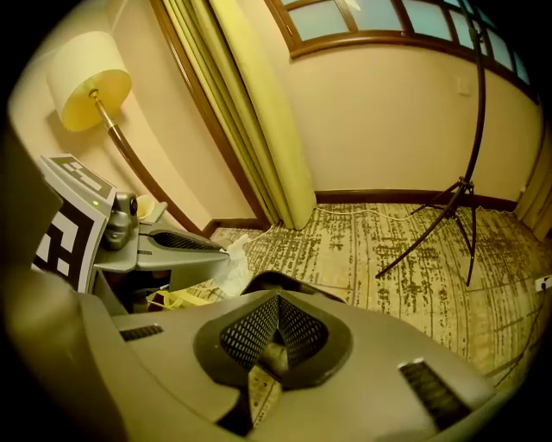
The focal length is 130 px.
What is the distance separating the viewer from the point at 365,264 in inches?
20.75

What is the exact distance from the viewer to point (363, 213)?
731 millimetres

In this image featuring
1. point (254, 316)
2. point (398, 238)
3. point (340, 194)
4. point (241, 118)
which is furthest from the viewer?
point (340, 194)

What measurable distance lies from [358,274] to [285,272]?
1.172 ft

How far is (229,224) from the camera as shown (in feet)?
3.541

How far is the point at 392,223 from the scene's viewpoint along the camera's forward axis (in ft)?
1.986

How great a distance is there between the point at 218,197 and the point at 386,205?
116.0 centimetres

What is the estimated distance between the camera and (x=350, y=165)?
2.199 ft

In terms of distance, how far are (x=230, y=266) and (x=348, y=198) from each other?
2.923 ft

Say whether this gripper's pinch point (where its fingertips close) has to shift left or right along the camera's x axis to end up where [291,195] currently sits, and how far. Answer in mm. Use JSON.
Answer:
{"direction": "right", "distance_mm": 83}

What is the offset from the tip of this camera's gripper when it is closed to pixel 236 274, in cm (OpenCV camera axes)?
(-4.2, 0.8, 4.1)

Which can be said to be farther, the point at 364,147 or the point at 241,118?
the point at 364,147

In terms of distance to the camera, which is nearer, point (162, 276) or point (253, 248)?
point (162, 276)

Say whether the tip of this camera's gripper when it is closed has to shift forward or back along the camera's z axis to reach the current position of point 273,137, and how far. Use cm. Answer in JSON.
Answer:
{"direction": "forward", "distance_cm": 35.7}

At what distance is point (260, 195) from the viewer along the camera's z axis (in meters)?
0.791

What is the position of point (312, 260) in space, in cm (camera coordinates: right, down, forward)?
(18.4, 19.1, 64.8)

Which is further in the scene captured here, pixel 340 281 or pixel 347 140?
pixel 347 140

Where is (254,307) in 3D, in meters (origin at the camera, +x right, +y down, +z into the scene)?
(-0.015, 0.053, 0.073)

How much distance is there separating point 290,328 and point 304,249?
65.3 cm

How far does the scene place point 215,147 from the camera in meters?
0.584

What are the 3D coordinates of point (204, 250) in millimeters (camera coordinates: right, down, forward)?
(-83, 31, 136)

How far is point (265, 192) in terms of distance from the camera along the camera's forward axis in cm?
78.1

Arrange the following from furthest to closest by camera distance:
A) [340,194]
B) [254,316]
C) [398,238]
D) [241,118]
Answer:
[340,194] > [398,238] > [241,118] > [254,316]

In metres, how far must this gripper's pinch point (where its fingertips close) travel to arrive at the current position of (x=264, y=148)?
0.565

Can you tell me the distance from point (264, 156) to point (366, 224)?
66.9 centimetres

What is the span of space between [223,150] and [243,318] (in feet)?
2.304

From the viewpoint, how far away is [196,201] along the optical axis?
101.0cm
